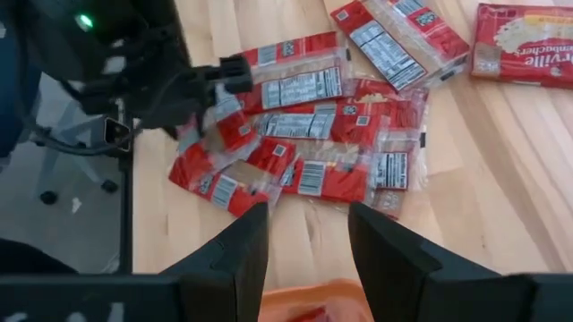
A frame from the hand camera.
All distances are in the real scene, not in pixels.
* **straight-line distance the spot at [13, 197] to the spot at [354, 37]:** 1870 mm
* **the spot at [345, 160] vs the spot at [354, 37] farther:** the spot at [354, 37]
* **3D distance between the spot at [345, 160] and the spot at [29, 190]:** 1768 mm
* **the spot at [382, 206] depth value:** 318 mm
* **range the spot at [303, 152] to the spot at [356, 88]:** 111 mm
